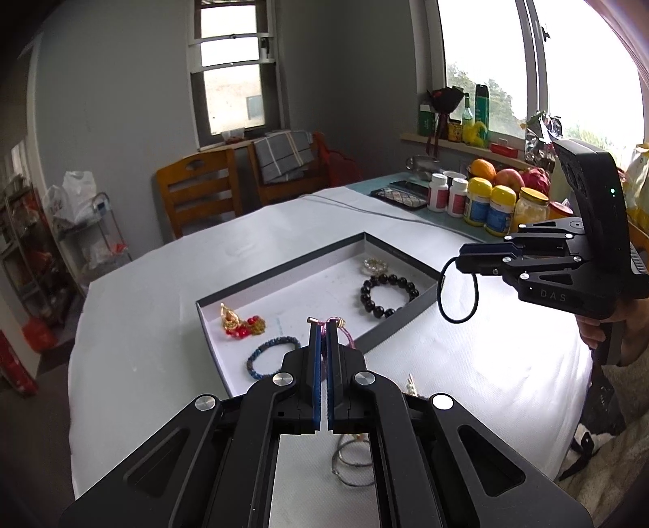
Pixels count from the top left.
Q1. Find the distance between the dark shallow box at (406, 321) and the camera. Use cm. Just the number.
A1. 29.2

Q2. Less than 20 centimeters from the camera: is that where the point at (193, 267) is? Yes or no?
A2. No.

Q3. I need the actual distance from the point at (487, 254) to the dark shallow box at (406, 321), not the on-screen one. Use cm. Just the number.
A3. 14.5

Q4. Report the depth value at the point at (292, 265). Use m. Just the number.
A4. 0.363

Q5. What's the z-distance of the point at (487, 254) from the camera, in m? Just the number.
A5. 0.173

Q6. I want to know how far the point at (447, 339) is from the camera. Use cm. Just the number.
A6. 27.1

